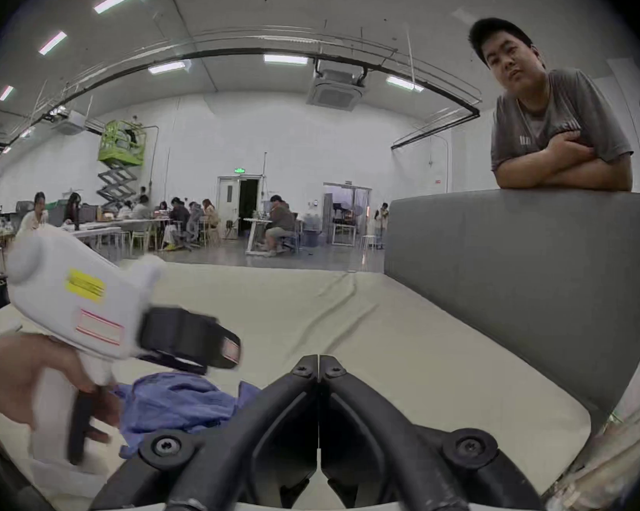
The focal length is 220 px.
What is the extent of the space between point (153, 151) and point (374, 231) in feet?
27.62

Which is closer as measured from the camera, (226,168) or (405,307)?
(405,307)

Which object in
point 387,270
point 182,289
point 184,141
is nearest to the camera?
point 182,289

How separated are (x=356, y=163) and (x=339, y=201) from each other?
148.8 cm

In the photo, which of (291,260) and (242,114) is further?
(242,114)

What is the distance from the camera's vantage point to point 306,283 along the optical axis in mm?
1116

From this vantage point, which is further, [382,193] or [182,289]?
[382,193]

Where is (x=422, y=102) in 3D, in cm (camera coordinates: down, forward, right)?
(-520.1, 574.7, 347.2)

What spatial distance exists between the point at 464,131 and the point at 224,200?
888.8cm

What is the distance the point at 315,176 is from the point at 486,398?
23.848 ft

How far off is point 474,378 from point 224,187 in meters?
7.47

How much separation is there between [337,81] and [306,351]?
420.1 centimetres

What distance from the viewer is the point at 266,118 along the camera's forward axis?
630.2 centimetres

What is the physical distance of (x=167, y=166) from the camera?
19.384 feet

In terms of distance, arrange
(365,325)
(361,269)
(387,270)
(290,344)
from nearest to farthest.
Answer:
1. (290,344)
2. (365,325)
3. (387,270)
4. (361,269)

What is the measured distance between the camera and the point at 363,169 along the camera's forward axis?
717.0cm

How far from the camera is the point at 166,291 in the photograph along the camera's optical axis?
2.581ft

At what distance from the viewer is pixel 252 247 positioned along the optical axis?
14.955 feet

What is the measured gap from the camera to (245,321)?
651 mm

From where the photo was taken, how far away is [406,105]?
627.0 cm

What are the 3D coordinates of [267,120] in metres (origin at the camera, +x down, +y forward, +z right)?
(-4.503, 6.326, -1.739)

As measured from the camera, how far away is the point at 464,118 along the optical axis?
151.63 inches

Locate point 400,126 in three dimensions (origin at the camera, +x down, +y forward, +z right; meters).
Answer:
(-4.873, 7.011, 3.045)
